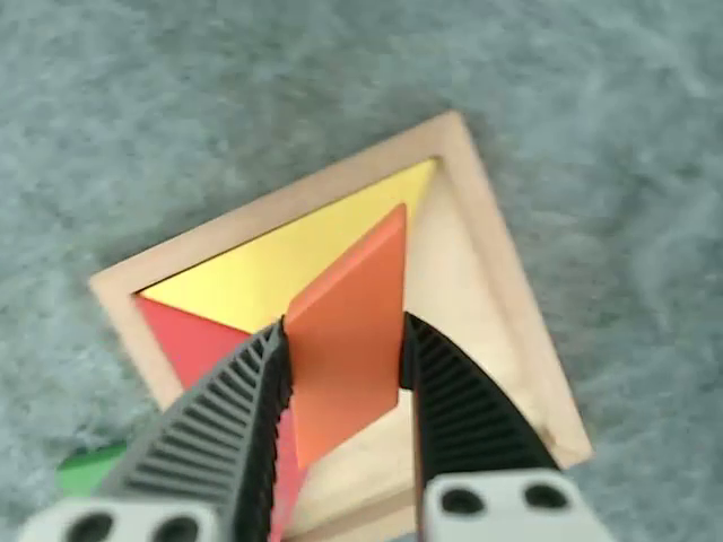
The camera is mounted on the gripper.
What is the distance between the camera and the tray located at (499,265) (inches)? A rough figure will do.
6 inches
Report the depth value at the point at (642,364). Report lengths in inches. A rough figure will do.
7 inches
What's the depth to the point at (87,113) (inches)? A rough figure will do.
6 inches
